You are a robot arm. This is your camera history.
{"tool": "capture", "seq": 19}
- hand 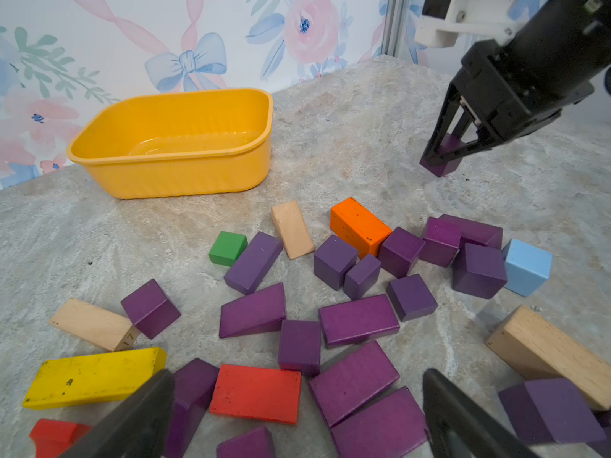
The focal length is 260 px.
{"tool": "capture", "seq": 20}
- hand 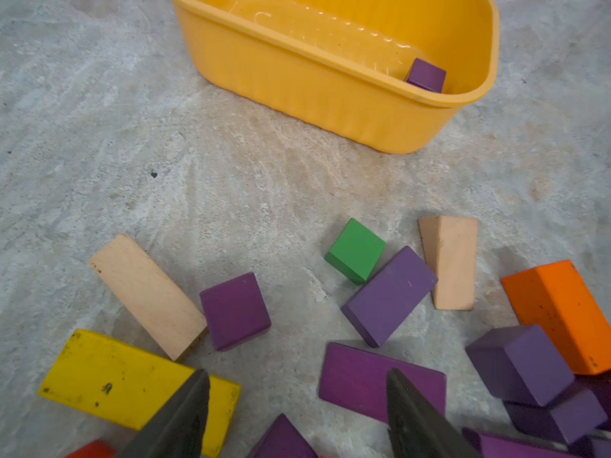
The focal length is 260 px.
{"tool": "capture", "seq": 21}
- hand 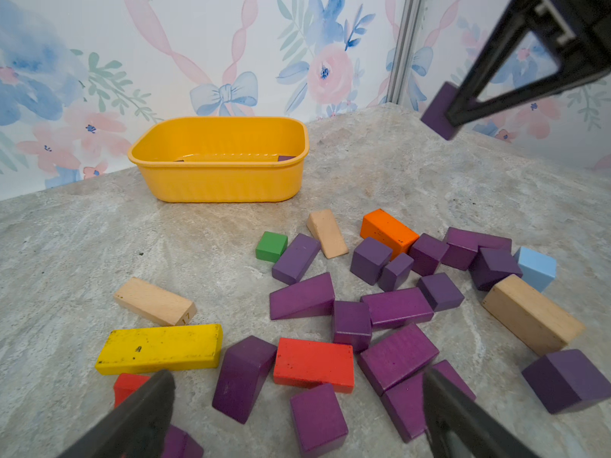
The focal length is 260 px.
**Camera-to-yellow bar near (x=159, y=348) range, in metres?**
0.200

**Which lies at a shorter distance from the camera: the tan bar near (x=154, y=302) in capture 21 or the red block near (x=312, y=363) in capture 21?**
red block

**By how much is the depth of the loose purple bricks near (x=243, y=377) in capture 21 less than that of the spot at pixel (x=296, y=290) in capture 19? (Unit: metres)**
0.061

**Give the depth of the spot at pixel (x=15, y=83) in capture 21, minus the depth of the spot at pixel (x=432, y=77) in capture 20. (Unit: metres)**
0.124

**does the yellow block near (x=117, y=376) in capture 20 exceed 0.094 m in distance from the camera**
Yes

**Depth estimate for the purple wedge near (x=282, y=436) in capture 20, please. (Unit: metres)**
0.129

